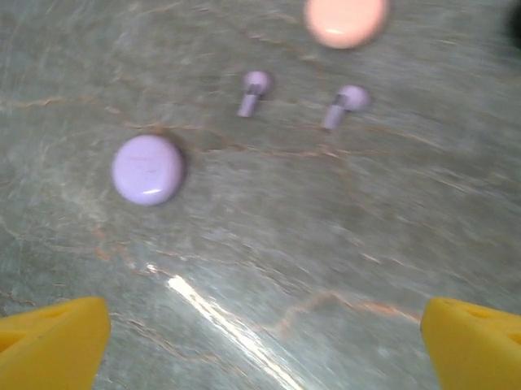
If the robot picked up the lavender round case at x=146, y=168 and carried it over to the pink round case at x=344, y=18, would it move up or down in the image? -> up
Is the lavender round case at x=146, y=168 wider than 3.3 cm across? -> Yes.
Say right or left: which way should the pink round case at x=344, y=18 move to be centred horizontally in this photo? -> left
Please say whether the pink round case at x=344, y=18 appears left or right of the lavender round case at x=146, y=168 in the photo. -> right
